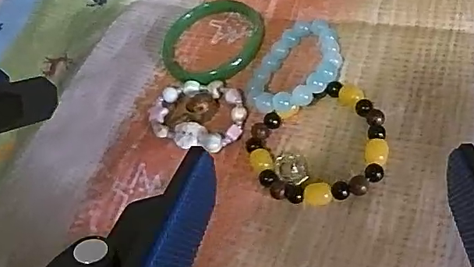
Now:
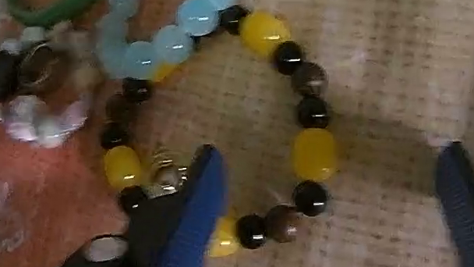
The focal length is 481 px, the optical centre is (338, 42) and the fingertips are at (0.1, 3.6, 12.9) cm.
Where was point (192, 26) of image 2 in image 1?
[314, 88]
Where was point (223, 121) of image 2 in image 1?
[324, 139]
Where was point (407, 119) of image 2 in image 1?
[424, 138]
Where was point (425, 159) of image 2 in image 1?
[433, 157]
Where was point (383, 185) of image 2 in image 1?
[411, 169]
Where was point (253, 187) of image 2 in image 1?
[340, 171]
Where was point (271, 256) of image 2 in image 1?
[349, 206]
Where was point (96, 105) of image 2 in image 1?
[245, 128]
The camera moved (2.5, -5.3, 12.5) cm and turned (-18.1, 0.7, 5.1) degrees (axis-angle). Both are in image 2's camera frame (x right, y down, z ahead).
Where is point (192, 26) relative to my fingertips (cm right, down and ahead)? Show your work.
Match in image 1: (314, 88)
Lens distortion: small
With the camera's turn undone = (314, 88) rotated by (18.1, -0.7, -5.1) degrees = (305, -63)
Shift in x = 305 - 192 = 113 px
Pixels from centre = 305 - 338 = -33 px
Depth = (focal length * move right - pixels from centre * move ahead) / shift = (481 * 2.5 - (-33) * 12.5) / 113 = (1202.5 - (-412.5)) / 113 = 1615 / 113 = 14.3 cm
Right of the camera ~ -4.5 cm
Down from the camera ~ -0.5 cm
Offset = (right, down, depth) - fingertips = (-4.5, -0.5, 14.3) - (0.1, 3.6, 12.9) = (-4.6, -4.1, 1.4) cm
Would the fingertips close on that exact spot? no
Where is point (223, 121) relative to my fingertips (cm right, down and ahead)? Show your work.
Match in image 1: (324, 139)
Lens distortion: small
With the camera's turn undone = (324, 139) rotated by (18.1, -0.7, -5.1) degrees = (320, -13)
Shift in y = -13 - 121 = -134 px
Pixels from centre = -13 - 42 = -55 px
Depth = (focal length * move down - pixels from centre * move ahead) / shift = (481 * (-5.3) - (-55) * 12.5) / (-134) = (-2549.3 - (-687.5)) / (-134) = -1861.8 / (-134) = 13.9 cm
Right of the camera = (x - centre x) * depth / focal length = (223 - 338) * 13.9 / 481 = -3.3 cm
Down from the camera = (y - centre y) * depth / focal length = (121 - 42) * 13.9 / 481 = 2.3 cm
Offset = (right, down, depth) - fingertips = (-3.3, 2.3, 13.9) - (0.1, 3.6, 12.9) = (-3.4, -1.3, 1.0) cm
Would the fingertips close on that exact spot? maybe
